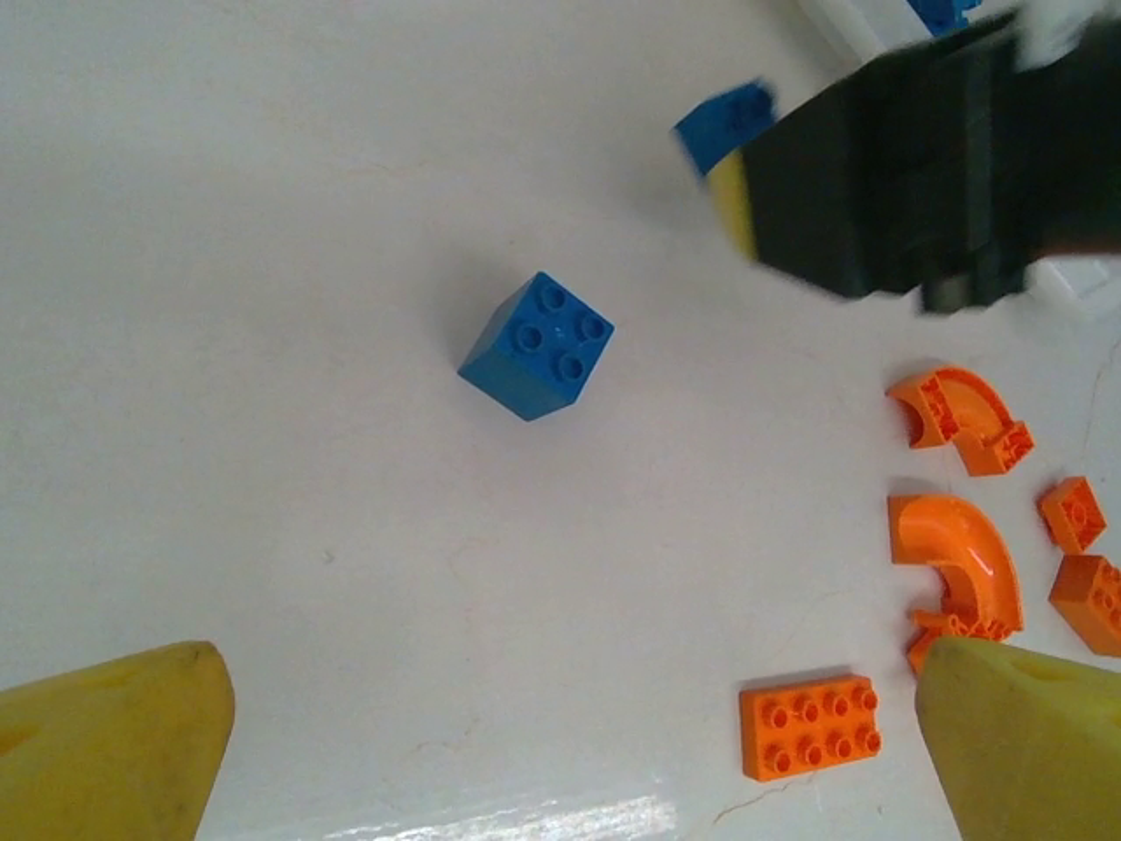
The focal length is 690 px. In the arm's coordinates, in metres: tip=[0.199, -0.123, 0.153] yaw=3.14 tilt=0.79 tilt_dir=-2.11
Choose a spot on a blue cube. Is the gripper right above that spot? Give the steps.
Blue cube: pixel (538, 344)
Going straight down, the gripper lands at: (369, 613)
Gap right in the picture ≈ 0.040 m
Gap up in the picture ≈ 0.081 m
Picture right, in the arm's axes = (cos(yaw), sin(yaw)) = (cos(3.14), sin(3.14)) = (-1.000, 0.002)
Picture up, in the arm's axes = (-sin(yaw), cos(yaw)) = (-0.002, -1.000)
Move = gap right × picture right + gap up × picture up = 0.040 × (-1.000, 0.002) + 0.081 × (-0.002, -1.000) = (-0.040, -0.081) m
New position = tip + move = (0.199, -0.123) + (-0.040, -0.081) = (0.159, -0.204) m
Length of the move = √((-0.040)² + (-0.081)²) = 0.090 m
Lined up (within 0.02 m)? 0.090 ≥ 0.02, so no
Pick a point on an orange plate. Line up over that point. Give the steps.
Orange plate: pixel (808, 726)
Going straight down, the gripper lands at: (369, 613)
Gap right in the picture ≈ 0.170 m
Gap up in the picture ≈ -0.050 m
Picture right, in the arm's axes = (cos(yaw), sin(yaw)) = (cos(3.14), sin(3.14)) = (-1.000, 0.002)
Picture up, in the arm's axes = (-sin(yaw), cos(yaw)) = (-0.002, -1.000)
Move = gap right × picture right + gap up × picture up = 0.170 × (-1.000, 0.002) + (-0.050) × (-0.002, -1.000) = (-0.170, 0.050) m
New position = tip + move = (0.199, -0.123) + (-0.170, 0.050) = (0.029, -0.073) m
Length of the move = √((-0.170)² + 0.050²) = 0.177 m
Lined up before the move (within 0.02 m)? 0.177 ≥ 0.02, so no
